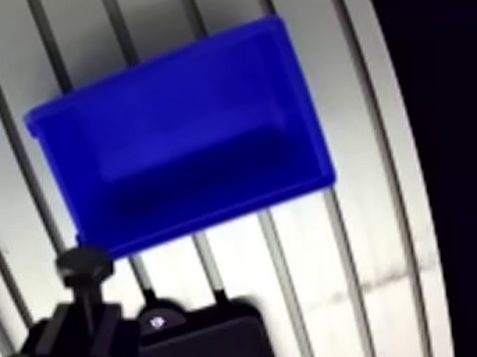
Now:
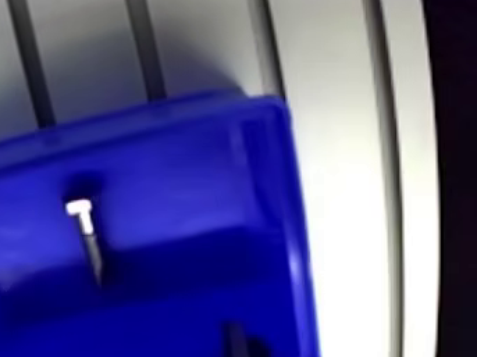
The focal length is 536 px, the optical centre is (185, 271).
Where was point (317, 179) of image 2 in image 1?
[314, 86]
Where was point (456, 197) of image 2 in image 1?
[469, 174]
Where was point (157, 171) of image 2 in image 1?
[211, 91]
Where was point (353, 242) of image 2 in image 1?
[347, 126]
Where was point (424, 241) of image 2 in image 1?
[396, 120]
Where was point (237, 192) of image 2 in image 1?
[263, 99]
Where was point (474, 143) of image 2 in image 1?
out of view
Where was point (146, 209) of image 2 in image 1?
[206, 117]
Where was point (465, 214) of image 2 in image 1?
out of view
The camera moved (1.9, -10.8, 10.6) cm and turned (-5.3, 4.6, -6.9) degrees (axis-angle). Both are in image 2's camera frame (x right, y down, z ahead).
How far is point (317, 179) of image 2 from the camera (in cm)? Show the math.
Same point in image 1: (314, 86)
Lens distortion: too large to triangulate
Estimated depth ~ 23.5 cm
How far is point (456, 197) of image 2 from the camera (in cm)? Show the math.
Same point in image 1: (469, 174)
Lens distortion: too large to triangulate
Estimated depth ~ 119.3 cm
